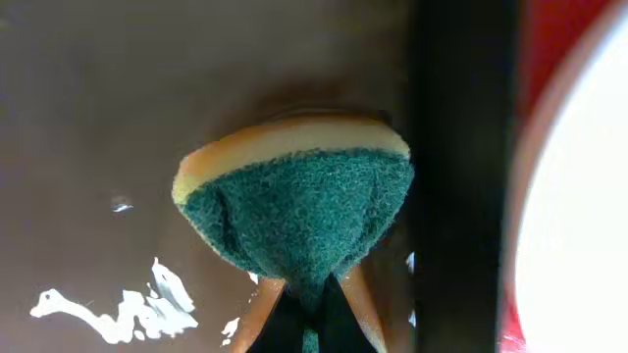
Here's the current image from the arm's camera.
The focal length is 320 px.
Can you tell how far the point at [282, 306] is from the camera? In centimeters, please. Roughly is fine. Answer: Close to 7 cm.
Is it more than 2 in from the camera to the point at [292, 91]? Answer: yes
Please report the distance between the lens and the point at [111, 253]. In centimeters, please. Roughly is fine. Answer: I'd say 10 cm.
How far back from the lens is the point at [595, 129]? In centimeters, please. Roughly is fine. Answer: That's 10 cm.
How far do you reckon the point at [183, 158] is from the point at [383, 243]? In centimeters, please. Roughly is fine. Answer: It's about 7 cm.
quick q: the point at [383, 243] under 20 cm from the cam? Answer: yes
